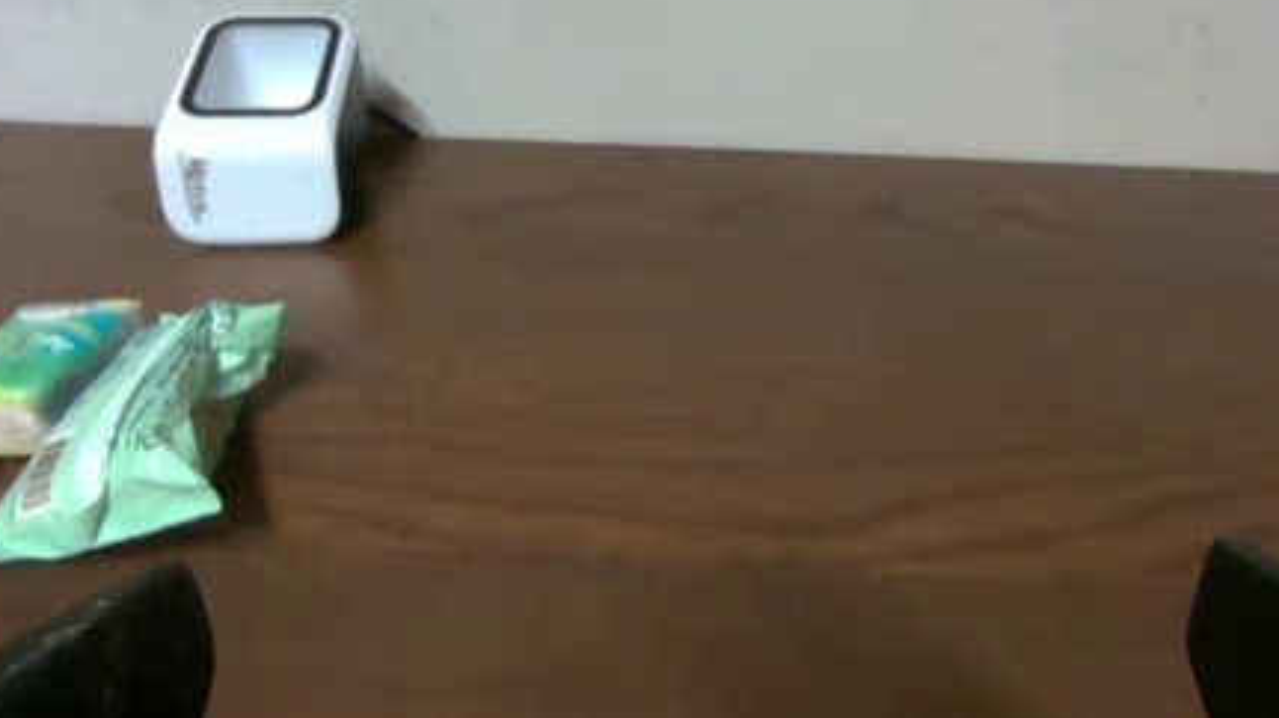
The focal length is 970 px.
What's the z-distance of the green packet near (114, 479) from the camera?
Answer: 30 cm
